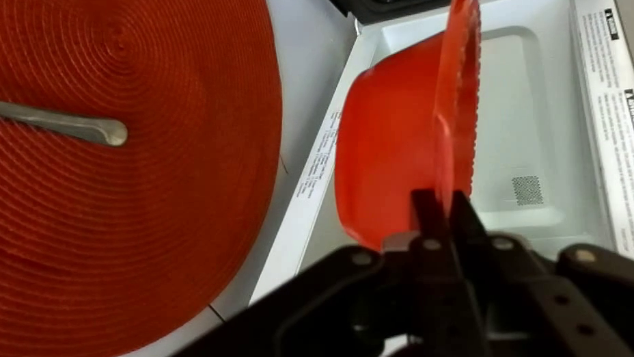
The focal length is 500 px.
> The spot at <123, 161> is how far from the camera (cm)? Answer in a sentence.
From the viewpoint of this photo, the spot at <123, 161> is 30.9 cm away.
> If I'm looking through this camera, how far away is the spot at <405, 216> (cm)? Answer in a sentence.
In this image, the depth of the spot at <405, 216> is roughly 17.8 cm.
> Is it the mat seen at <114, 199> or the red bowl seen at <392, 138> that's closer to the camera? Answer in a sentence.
Looking at the mat seen at <114, 199> and the red bowl seen at <392, 138>, the camera sits closer to the red bowl.
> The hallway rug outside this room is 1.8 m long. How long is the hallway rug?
The hallway rug is 1.8 m long.
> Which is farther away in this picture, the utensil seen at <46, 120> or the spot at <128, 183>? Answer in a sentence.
Between the utensil seen at <46, 120> and the spot at <128, 183>, the greater distance from the camera belongs to the spot at <128, 183>.
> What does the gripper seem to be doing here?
It seems to be holding a red dish over a white, tray-like surface.
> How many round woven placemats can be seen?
There is one round woven placemat.
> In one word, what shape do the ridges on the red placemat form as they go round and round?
Circles
